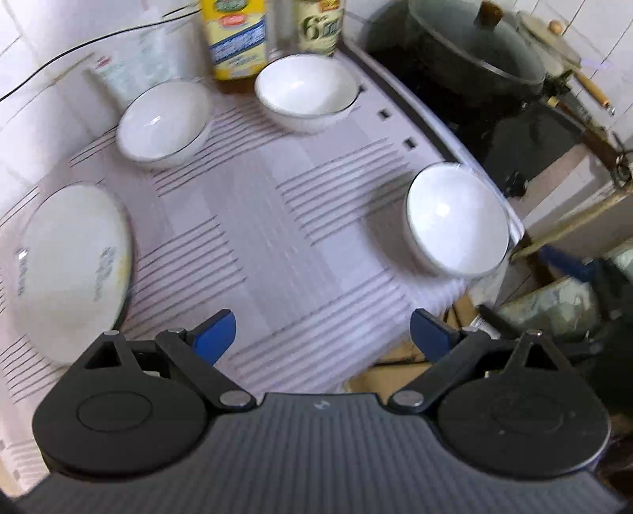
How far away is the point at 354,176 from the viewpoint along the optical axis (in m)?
0.331

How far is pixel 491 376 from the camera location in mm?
61

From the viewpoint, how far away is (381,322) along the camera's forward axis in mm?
283

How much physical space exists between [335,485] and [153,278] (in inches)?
11.90

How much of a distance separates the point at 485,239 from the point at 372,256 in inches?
4.85

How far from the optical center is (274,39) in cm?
37.9

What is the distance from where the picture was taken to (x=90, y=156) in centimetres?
32.4

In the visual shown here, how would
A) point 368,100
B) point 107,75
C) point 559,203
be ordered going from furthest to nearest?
point 559,203 > point 368,100 > point 107,75

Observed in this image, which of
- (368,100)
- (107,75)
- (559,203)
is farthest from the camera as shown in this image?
(559,203)

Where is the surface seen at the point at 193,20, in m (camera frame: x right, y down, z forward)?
(-0.165, -0.299, 0.280)

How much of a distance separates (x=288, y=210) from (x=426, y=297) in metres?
0.174

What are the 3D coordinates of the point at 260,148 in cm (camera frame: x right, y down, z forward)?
(-7.0, -11.6, 33.6)

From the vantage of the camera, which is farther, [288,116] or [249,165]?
[249,165]

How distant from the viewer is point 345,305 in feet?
0.934

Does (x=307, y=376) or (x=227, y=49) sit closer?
(x=307, y=376)

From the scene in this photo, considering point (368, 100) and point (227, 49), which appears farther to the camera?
point (368, 100)

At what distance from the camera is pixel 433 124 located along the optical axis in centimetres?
36.9

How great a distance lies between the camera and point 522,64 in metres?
0.300

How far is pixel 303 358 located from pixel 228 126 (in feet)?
0.952

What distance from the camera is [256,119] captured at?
0.350 meters

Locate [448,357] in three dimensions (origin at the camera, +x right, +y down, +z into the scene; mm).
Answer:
(38, 33, 76)

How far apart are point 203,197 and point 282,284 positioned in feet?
0.437

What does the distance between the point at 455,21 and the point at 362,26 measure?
191 millimetres
